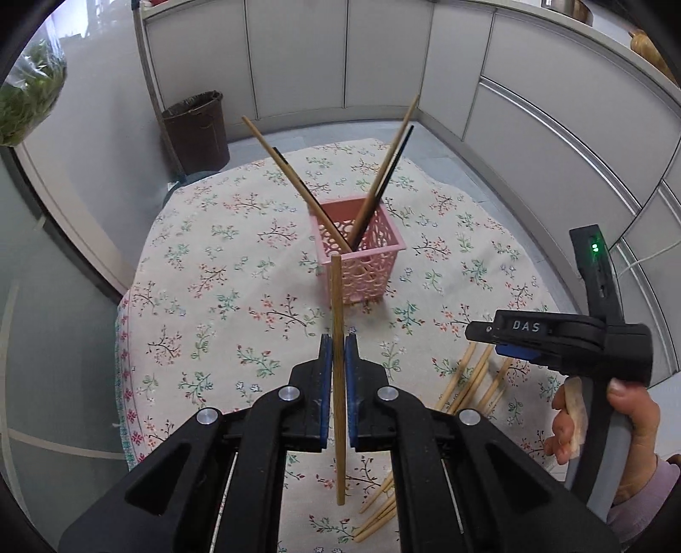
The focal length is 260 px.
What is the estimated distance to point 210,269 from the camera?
32.8 centimetres

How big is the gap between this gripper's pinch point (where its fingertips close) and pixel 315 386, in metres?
0.05

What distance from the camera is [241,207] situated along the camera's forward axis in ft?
1.27

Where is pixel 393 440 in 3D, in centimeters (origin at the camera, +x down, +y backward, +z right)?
(4.4, -6.1, 1.5)

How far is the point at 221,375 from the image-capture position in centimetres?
25.4

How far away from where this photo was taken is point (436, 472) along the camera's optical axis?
4.3 centimetres

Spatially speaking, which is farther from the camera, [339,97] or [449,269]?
[339,97]

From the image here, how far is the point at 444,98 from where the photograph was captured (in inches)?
36.00

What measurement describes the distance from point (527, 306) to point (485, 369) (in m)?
0.13

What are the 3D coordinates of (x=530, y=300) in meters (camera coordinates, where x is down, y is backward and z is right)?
(0.032, -0.311, 0.278)

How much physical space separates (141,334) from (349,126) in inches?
47.60

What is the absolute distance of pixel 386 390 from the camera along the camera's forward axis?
0.07m

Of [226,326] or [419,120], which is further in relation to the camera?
[419,120]

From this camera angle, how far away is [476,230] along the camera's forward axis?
38.3 centimetres

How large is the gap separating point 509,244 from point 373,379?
1.295 ft

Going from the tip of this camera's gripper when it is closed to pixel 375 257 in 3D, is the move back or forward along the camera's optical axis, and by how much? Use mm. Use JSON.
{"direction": "forward", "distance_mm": 105}

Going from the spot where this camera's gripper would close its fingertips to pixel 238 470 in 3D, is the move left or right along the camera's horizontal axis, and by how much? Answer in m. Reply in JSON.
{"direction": "left", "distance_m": 0.022}

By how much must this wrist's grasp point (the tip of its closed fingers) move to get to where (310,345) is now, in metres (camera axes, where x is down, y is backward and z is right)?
(0.038, -0.149, -0.033)

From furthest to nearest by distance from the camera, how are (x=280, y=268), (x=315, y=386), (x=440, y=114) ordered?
(x=440, y=114), (x=280, y=268), (x=315, y=386)

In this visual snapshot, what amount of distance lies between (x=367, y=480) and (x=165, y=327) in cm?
29.9

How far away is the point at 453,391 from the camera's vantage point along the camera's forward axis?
0.25 meters

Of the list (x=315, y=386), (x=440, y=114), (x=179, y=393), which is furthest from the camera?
(x=440, y=114)

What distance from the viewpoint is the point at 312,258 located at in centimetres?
34.2

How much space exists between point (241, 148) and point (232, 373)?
1053 mm

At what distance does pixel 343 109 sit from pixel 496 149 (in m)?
0.72

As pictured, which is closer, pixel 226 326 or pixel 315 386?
pixel 315 386

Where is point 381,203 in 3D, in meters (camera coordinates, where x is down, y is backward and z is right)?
(-0.077, -0.259, 0.041)
